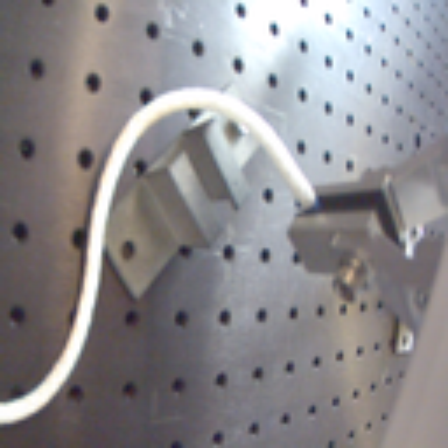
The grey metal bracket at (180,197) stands 2.8 cm high.
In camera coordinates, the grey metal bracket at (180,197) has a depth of 13.8 cm.
